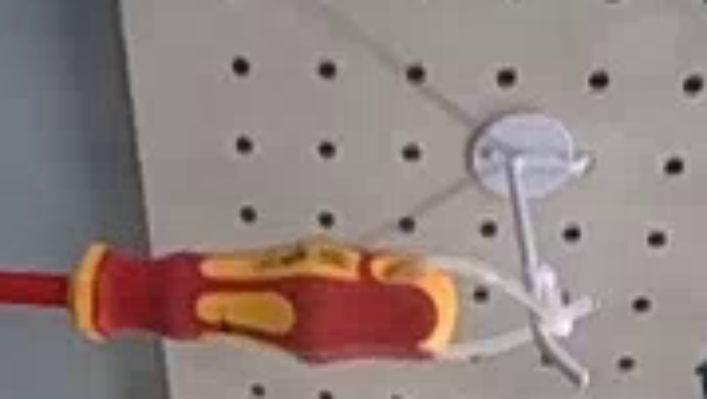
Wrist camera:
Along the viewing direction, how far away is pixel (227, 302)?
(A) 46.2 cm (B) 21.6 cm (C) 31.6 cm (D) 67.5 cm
B
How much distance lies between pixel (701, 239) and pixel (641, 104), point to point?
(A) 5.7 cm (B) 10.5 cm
A
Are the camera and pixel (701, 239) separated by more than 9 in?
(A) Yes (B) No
A
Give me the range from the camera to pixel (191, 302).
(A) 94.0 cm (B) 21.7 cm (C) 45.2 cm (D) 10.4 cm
B
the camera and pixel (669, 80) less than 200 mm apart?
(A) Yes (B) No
B
